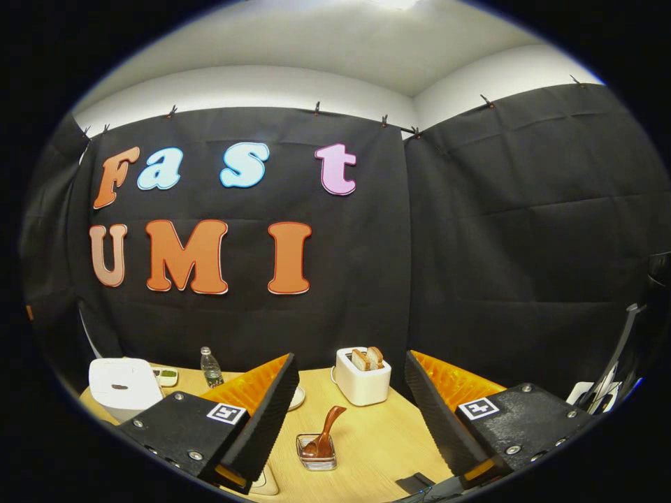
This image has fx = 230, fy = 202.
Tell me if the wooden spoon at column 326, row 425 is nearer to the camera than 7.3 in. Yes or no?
no
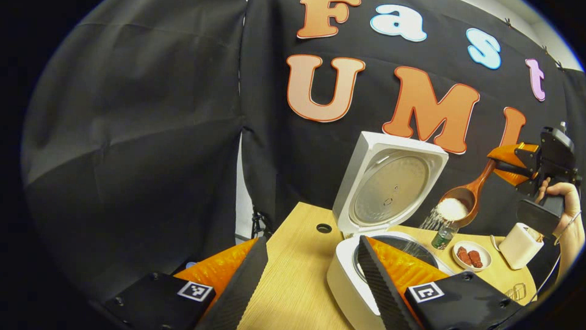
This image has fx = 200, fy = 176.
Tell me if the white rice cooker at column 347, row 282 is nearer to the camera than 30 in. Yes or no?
yes
